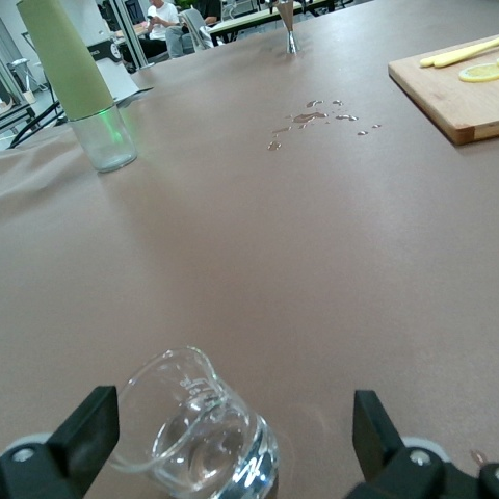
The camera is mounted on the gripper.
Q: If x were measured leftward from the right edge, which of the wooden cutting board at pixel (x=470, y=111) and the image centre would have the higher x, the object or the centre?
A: the centre
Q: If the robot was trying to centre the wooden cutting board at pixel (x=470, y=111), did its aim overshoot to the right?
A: no
